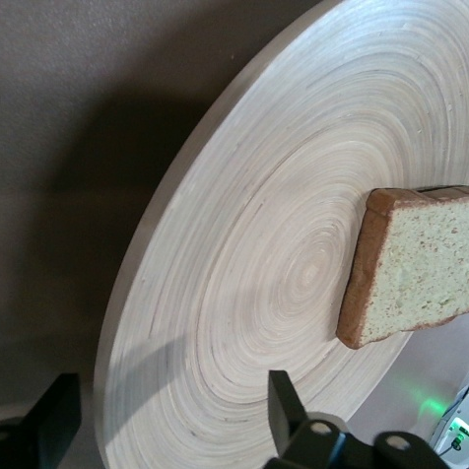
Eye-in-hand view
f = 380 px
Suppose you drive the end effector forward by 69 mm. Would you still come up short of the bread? yes
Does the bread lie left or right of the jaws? right
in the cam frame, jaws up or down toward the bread up
